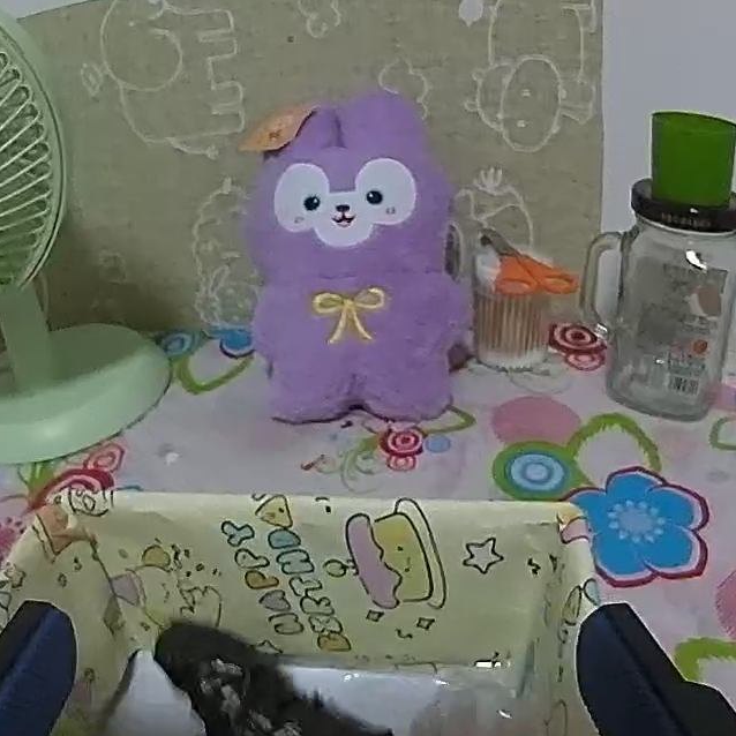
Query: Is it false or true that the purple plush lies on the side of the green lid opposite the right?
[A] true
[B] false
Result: A
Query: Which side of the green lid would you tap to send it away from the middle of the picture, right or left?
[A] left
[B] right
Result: A
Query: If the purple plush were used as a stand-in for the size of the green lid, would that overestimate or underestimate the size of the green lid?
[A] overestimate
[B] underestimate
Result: A
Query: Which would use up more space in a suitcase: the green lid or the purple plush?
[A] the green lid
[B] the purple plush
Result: B
